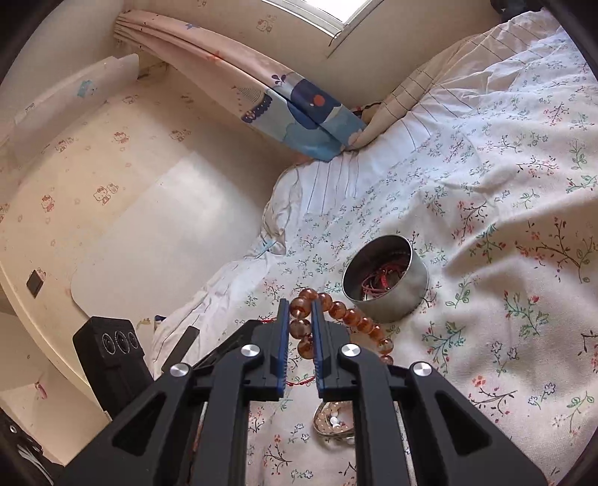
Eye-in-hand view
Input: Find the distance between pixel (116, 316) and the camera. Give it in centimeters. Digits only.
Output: 63.5
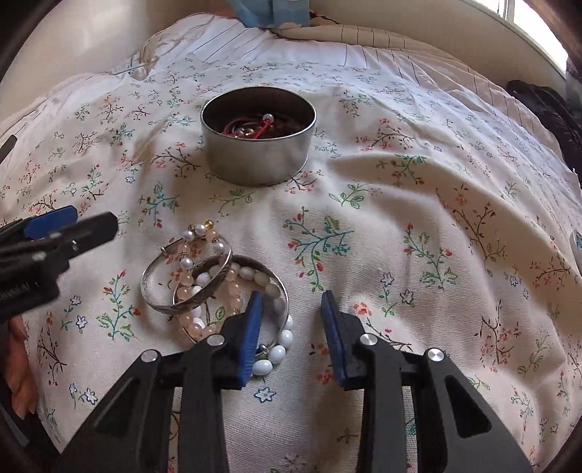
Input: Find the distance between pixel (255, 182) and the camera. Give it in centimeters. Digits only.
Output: 17.7
